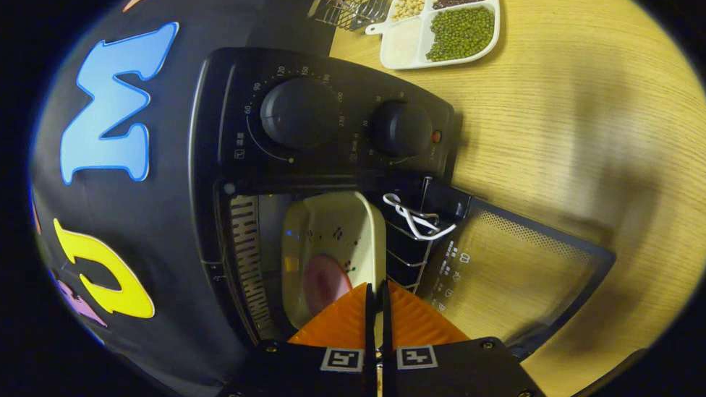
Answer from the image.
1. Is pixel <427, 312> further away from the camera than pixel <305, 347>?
yes
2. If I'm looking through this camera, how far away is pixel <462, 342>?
6.2 cm.
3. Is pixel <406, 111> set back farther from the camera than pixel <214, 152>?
yes
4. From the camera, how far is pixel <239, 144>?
Looks like 9.0 cm.
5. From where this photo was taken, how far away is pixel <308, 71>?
Estimated at 9.4 cm.
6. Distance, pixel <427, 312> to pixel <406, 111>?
Estimated: 11.7 cm.
